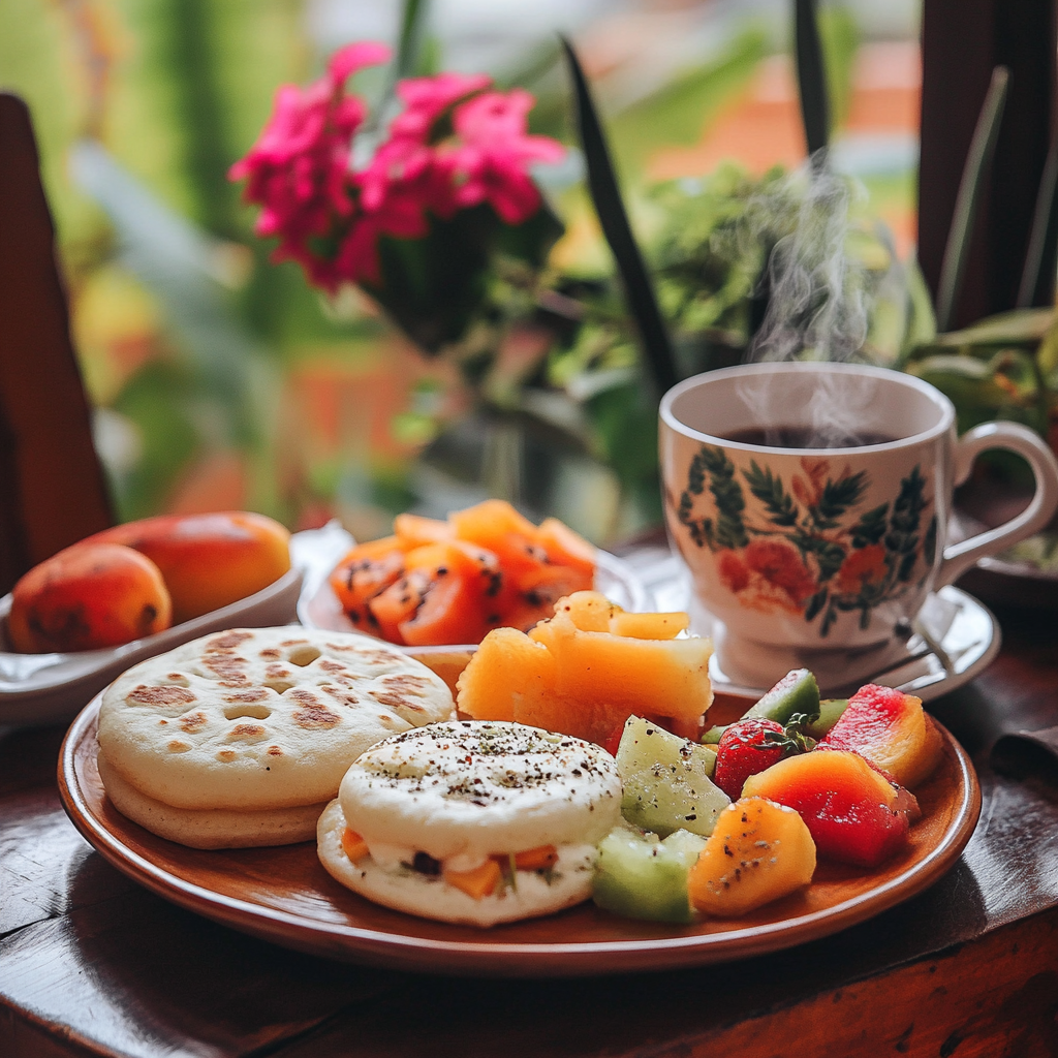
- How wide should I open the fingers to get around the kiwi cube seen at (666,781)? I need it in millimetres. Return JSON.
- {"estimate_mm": 33}
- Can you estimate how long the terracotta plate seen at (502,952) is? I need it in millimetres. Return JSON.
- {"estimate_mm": 244}
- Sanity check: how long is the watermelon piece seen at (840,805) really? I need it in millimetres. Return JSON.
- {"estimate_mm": 46}
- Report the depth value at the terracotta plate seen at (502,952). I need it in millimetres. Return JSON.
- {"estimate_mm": 490}
